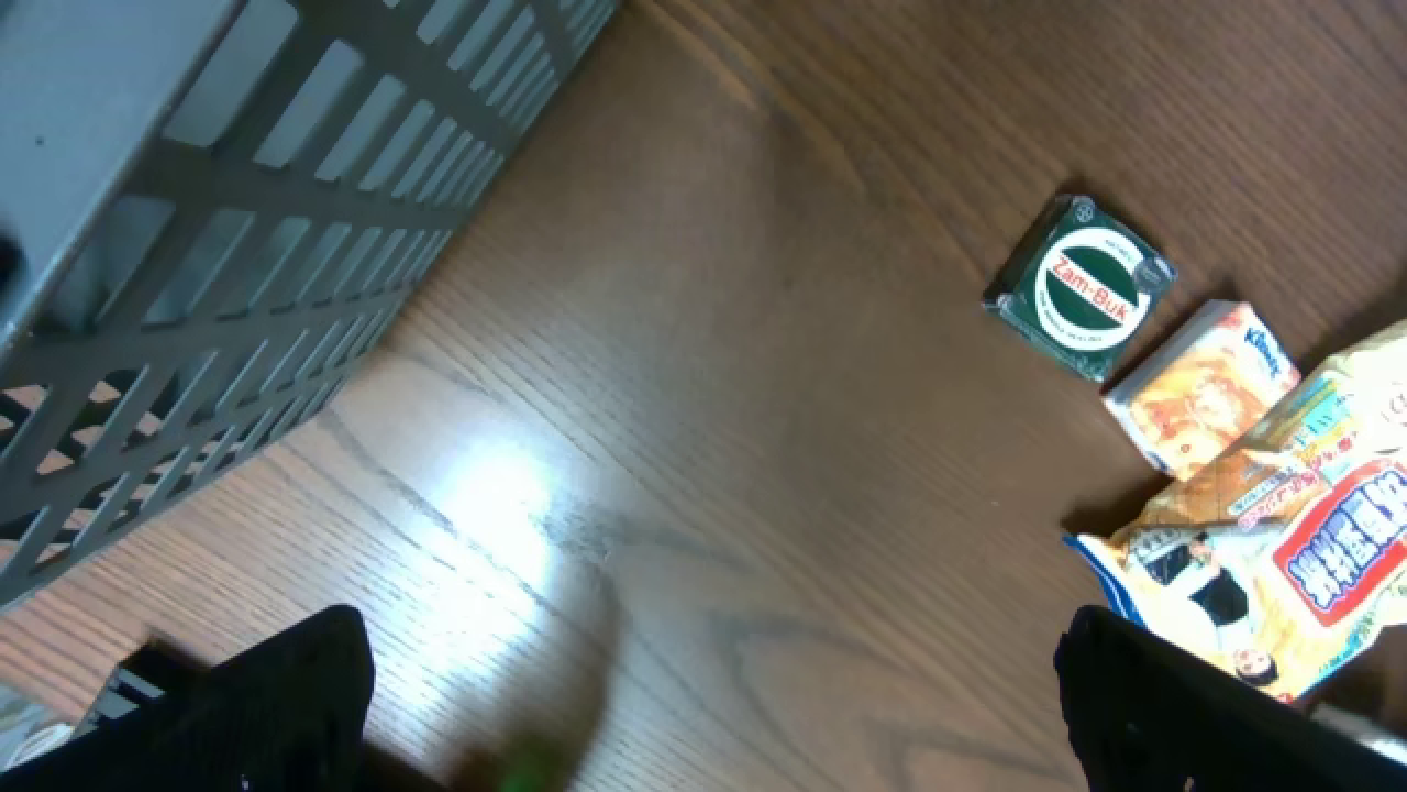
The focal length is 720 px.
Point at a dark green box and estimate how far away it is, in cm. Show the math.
Position in the image: (1078, 289)
Edges: (1037, 347), (1122, 227)
Apparent size = √((1122 - 1037)² + (347 - 227)²) = 147 px
Real size ≈ 6.6 cm
Distance from the camera = focal length · real size / apparent size = 720 · 6.6 / 147 = 32.3 cm
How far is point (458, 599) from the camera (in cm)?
36.0
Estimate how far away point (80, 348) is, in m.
0.115
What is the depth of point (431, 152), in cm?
20.3
